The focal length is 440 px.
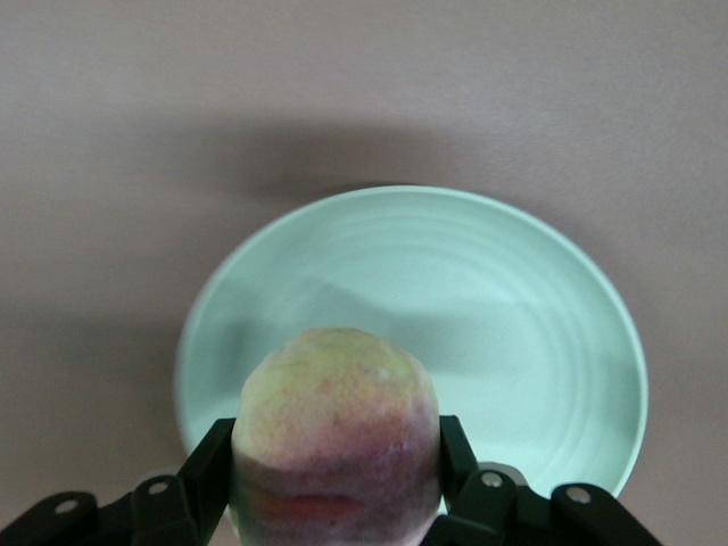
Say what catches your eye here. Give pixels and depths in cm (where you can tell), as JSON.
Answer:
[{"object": "plate", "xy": [512, 330]}, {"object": "fruit", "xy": [337, 422], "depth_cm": 12.5}]

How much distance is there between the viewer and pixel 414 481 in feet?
0.42

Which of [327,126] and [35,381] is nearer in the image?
[327,126]

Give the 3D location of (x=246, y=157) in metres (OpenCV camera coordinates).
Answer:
(-0.058, -0.057, 0.212)

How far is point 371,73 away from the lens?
198mm

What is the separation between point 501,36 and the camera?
19.0 cm

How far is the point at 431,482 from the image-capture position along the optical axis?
132 millimetres

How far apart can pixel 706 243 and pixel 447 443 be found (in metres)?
0.17

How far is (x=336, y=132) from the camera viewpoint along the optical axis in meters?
0.20

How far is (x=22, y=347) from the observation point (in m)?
0.25

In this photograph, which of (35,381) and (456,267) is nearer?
(456,267)

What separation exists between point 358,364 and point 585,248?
13.6 centimetres

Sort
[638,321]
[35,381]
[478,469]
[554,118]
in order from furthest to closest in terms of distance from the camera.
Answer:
[35,381]
[638,321]
[554,118]
[478,469]

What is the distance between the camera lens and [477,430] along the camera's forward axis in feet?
0.77

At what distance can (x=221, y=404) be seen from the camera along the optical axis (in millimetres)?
237

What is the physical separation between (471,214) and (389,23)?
91mm

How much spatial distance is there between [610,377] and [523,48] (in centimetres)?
15.8

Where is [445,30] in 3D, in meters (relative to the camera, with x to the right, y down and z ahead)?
(0.034, -0.107, 0.191)
